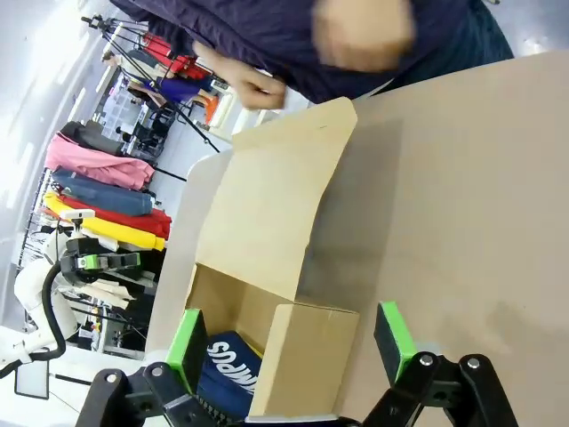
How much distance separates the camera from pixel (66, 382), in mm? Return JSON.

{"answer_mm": 821}

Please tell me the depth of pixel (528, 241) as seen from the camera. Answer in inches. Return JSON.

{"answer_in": 7.3}

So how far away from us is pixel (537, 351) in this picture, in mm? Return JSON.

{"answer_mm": 157}

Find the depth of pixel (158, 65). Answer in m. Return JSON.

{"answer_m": 3.363}

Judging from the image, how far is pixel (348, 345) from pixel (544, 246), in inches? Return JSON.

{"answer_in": 7.7}

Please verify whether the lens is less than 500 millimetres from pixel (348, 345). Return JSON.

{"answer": true}

